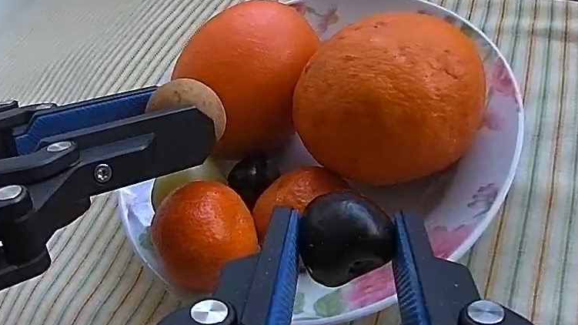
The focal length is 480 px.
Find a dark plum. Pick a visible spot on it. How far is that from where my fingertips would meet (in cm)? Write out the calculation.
Where the fingertips would meet: at (343, 234), depth ≈ 12.9 cm
Dark plum: at (344, 238), depth ≈ 11.3 cm
Forward = object depth - fingertip depth = 11.3 - 12.9 = -1.6 cm
Right of the fingertips ≈ 0.0 cm
Down from the fingertips ≈ -0.4 cm
Total distance = √(forward² + right² + down²) = √((-1.6)² + 0.0² + (-0.4)²) = 1.6 cm
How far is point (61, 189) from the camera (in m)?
0.10
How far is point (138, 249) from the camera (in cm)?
16.8
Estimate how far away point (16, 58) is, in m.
0.38
